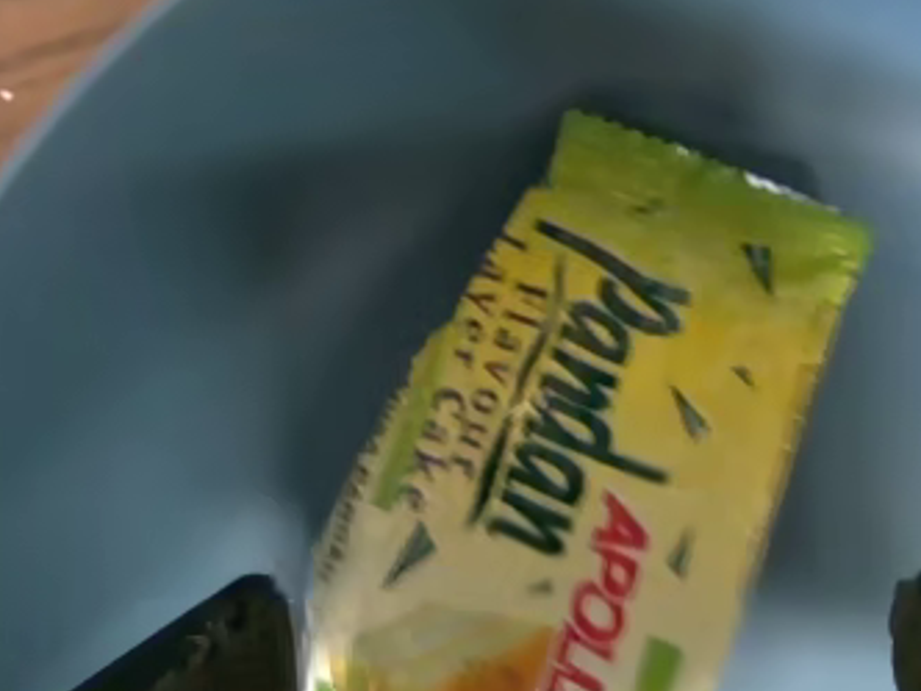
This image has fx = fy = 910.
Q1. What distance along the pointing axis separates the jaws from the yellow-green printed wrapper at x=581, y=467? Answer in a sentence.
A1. In the pointing direction, the distance still to close between the jaws and the yellow-green printed wrapper at x=581, y=467 is 24 millimeters.

